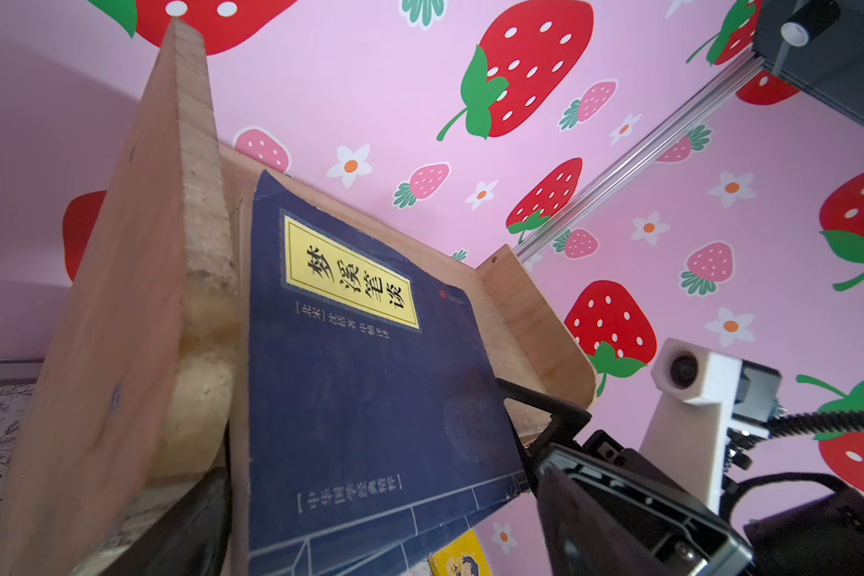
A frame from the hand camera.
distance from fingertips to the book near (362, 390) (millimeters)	47
